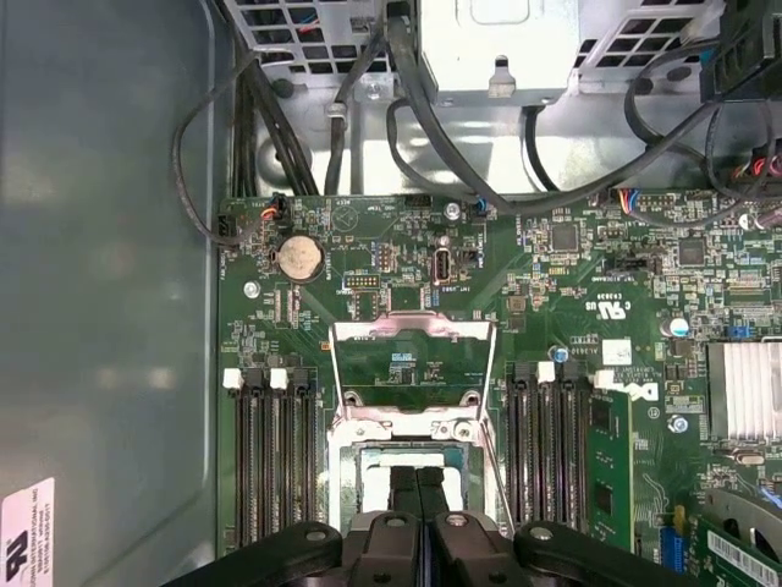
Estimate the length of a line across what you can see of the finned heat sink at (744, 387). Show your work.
True span ~ 4.2 cm
Endpoints: (744, 343), (744, 439)
Span in the image = 439 - 343 = 96 px
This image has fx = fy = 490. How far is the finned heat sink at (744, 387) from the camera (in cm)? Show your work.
Depth = focal length * true span / span in the image = 490 * 4.2 / 96 = 21.4 cm
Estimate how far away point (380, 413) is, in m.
0.218
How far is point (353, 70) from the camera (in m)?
0.228
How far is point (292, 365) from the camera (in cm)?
22.4
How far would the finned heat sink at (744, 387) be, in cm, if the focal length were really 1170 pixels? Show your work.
Depth = focal length * true span / span in the image = 1170 * 4.2 / 96 = 51.2 cm
